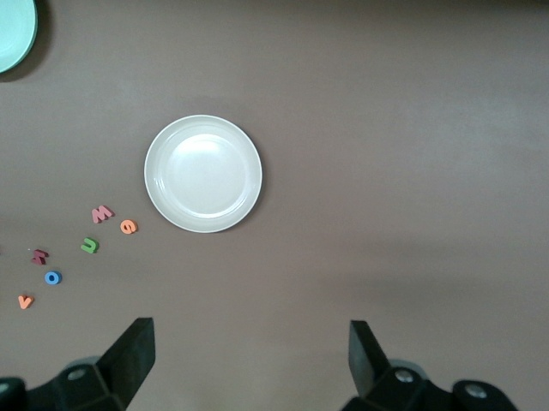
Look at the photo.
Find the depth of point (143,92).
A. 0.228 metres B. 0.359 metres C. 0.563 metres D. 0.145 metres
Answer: C
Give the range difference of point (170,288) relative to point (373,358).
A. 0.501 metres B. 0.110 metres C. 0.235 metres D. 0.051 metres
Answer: A
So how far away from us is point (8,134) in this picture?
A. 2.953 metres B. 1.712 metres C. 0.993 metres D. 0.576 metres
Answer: D
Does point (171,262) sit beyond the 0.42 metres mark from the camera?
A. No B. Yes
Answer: B
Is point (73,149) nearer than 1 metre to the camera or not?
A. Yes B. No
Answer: A
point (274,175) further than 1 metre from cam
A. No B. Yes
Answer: A
